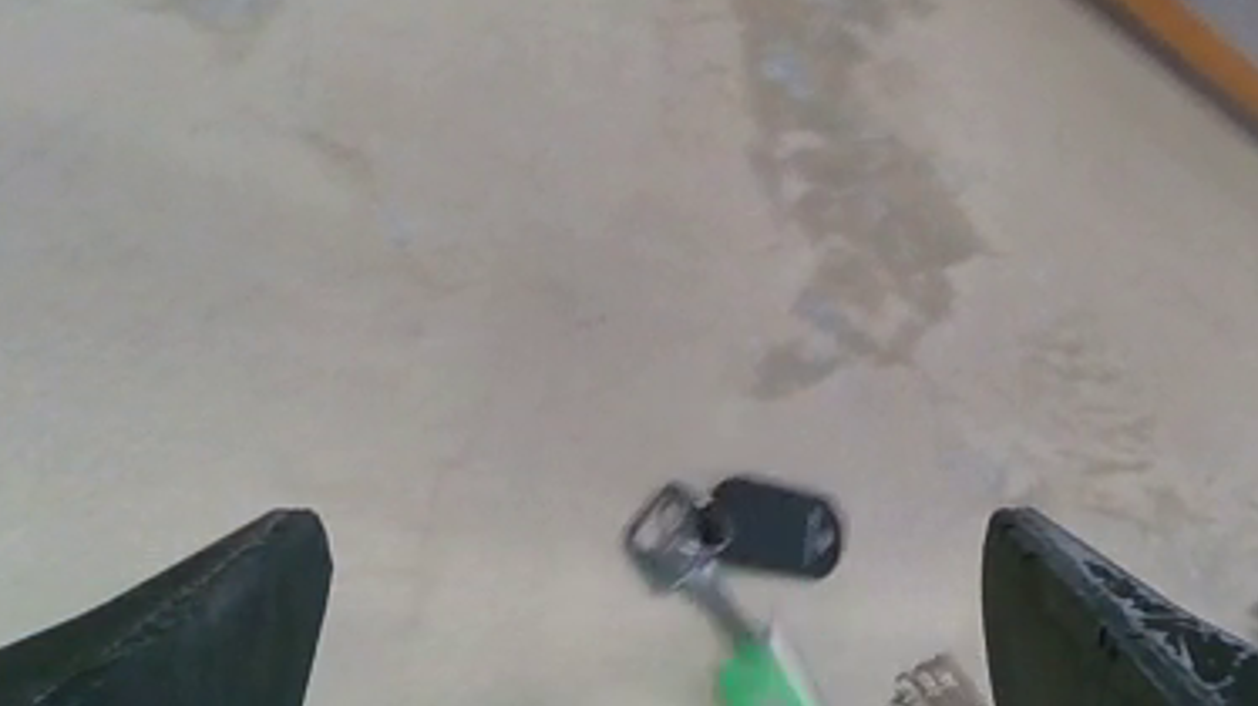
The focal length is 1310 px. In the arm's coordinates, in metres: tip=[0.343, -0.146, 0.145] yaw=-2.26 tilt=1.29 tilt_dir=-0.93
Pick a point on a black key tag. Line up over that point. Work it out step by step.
Black key tag: pixel (785, 529)
Where the gripper would land: (221, 651)
Error right in the picture ~ 0.133 m
Error up in the picture ~ 0.040 m
Picture right, in the arm's axes = (cos(yaw), sin(yaw)) = (cos(-2.26), sin(-2.26)) = (-0.636, -0.772)
Picture up, in the arm's axes = (-sin(yaw), cos(yaw)) = (0.772, -0.636)
Move = error right * picture right + error up * picture up = 0.133 * (-0.636, -0.772) + 0.040 * (0.772, -0.636) = (-0.054, -0.128) m
Goal = tip + move = (0.343, -0.146) + (-0.054, -0.128) = (0.289, -0.274) m
Distance to move = sqrt((-0.054)**2 + (-0.128)**2) = 0.139 m
Already lined up (within 0.02 m)? 0.139 >= 0.02, so no
